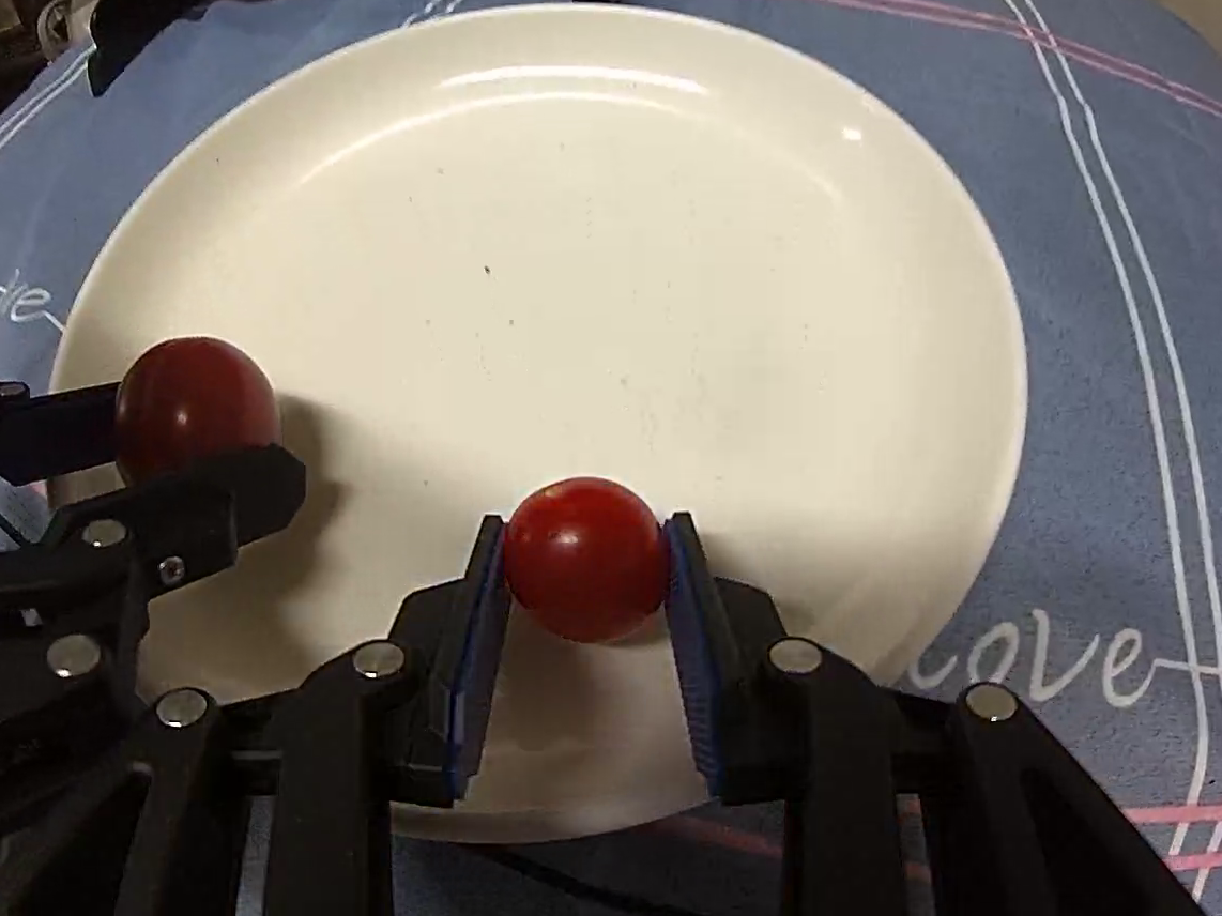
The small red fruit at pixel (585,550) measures 0.028 m across.
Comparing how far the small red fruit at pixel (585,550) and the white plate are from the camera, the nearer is the small red fruit.
